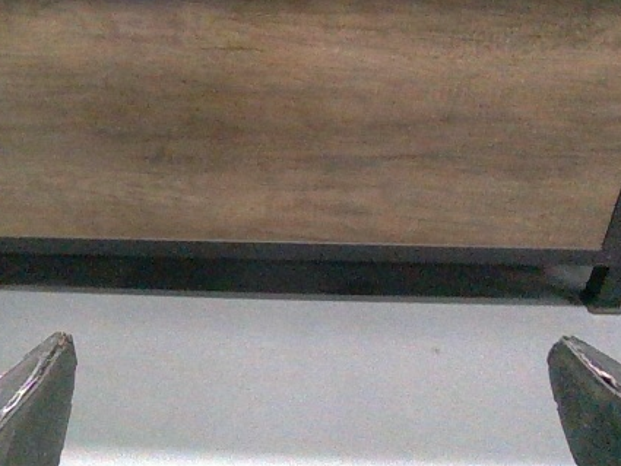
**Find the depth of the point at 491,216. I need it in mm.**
828 mm

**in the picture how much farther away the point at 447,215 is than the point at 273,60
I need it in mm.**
125 mm

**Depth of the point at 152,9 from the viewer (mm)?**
661 mm

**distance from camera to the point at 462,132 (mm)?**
759 mm

